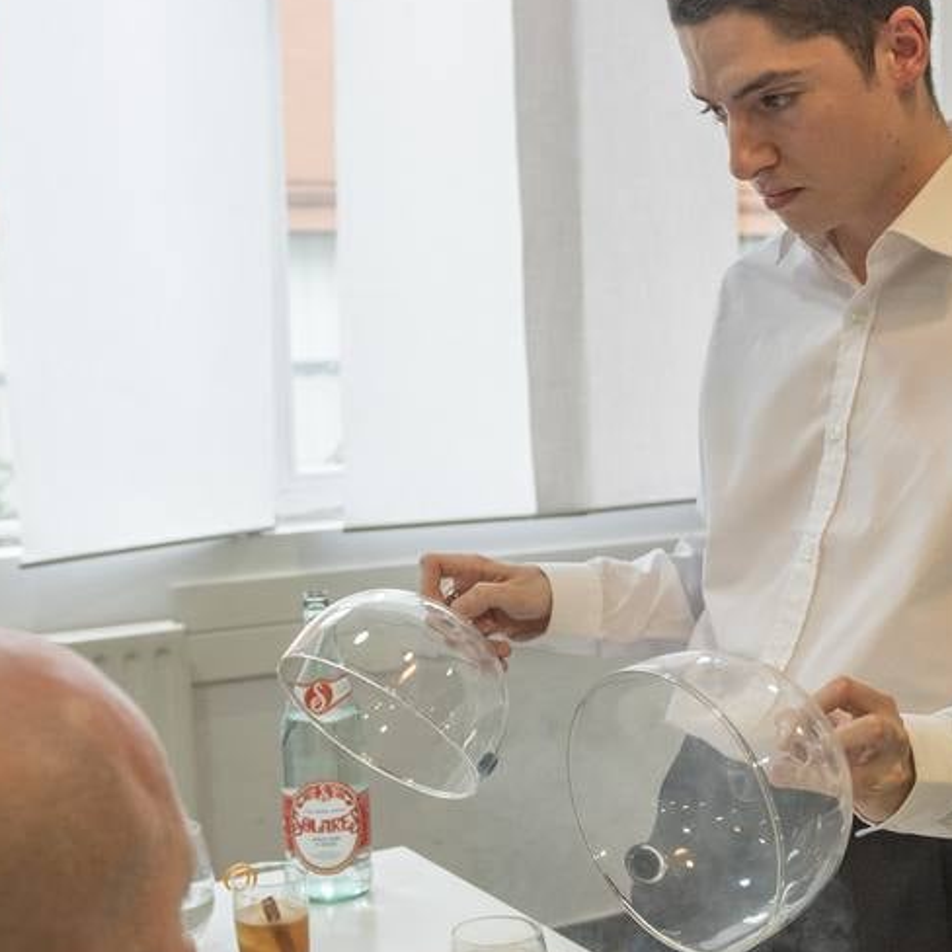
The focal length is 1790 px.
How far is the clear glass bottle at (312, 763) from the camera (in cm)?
193.0
